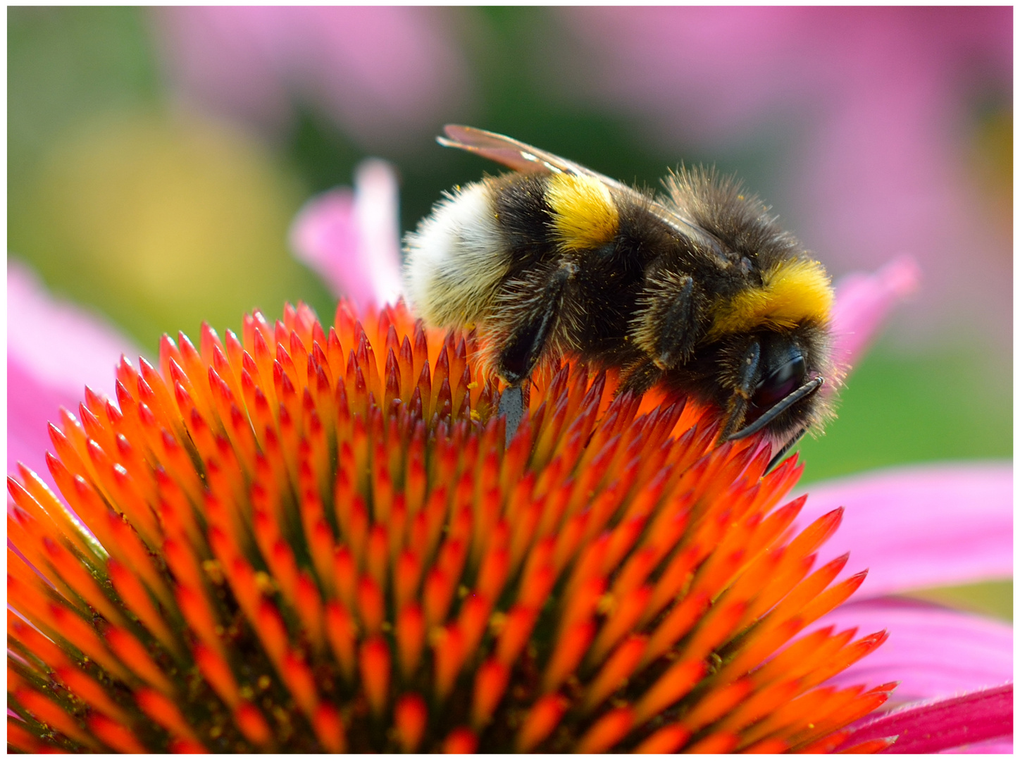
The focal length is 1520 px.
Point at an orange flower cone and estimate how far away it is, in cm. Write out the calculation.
Position in the image: (412, 565)
Opposite edges: (8, 535), (883, 633)
Apparent span = sqrt((883 - 8)^2 + (633 - 535)^2) = 880 px
Physical span: about 3.5 cm
Depth = focal length * physical span / apparent span = 1520 * 3.5 / 880 = 6.0 cm
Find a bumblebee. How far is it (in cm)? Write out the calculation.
Position in the image: (628, 284)
Opposite edges: (423, 219), (828, 348)
Apparent span = sqrt((828 - 423)^2 + (348 - 219)^2) = 425 px
Physical span: about 1.8 cm
Depth = focal length * physical span / apparent span = 1520 * 1.8 / 425 = 6.4 cm
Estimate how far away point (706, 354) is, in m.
0.064
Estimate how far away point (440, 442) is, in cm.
6.2
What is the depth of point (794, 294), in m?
0.063
